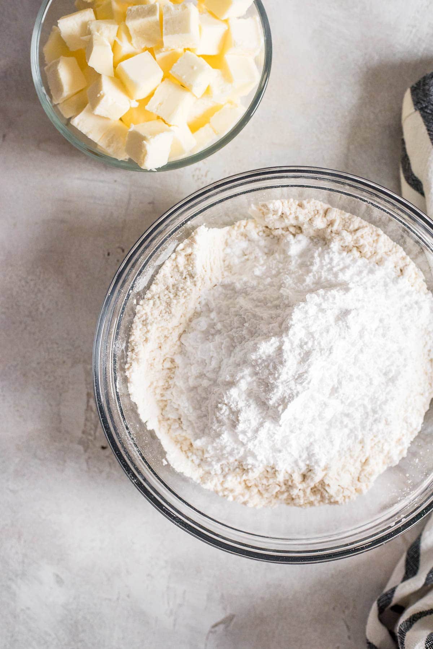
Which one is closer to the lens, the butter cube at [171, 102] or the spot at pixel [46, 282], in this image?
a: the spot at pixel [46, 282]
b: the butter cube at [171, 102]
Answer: b: the butter cube at [171, 102]
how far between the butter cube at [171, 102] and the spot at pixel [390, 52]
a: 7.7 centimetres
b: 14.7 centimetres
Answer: b: 14.7 centimetres
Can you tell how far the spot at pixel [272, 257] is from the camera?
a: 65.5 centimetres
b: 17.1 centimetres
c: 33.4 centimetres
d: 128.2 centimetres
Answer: c: 33.4 centimetres
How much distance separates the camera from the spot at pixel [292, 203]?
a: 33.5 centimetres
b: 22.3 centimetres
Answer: a: 33.5 centimetres
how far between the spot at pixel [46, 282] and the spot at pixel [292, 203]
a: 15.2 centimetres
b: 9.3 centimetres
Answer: a: 15.2 centimetres
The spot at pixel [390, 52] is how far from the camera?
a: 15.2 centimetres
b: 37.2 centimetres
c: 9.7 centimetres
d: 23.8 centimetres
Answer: b: 37.2 centimetres
